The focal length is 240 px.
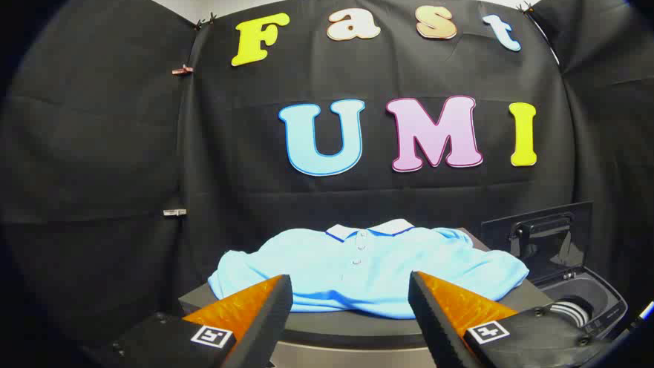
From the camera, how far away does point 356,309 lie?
21.5 centimetres

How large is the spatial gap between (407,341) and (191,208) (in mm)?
1077

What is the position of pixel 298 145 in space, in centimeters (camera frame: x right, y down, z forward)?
(-11.0, -16.8, 92.4)

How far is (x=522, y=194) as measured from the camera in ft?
2.535

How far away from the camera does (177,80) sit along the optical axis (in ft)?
2.999

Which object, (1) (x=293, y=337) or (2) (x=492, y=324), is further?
(1) (x=293, y=337)

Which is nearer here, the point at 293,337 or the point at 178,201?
the point at 293,337

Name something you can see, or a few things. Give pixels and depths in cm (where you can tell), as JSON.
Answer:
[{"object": "dark washing machine", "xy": [585, 305]}, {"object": "grey platform", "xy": [345, 325], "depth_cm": 19.2}, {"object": "light blue polo shirt", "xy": [364, 268], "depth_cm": 25.9}]

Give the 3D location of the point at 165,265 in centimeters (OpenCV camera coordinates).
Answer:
(-73.8, 42.1, 86.6)

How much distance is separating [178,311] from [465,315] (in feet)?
4.202

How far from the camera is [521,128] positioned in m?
0.753

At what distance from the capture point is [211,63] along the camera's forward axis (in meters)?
0.962

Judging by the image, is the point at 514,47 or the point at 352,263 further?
the point at 514,47

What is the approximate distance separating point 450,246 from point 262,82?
98.7cm

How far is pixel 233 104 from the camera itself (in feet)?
3.151

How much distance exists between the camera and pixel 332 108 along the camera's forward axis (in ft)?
2.924

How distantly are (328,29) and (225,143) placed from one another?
0.732 metres

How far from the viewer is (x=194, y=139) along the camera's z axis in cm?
97.4
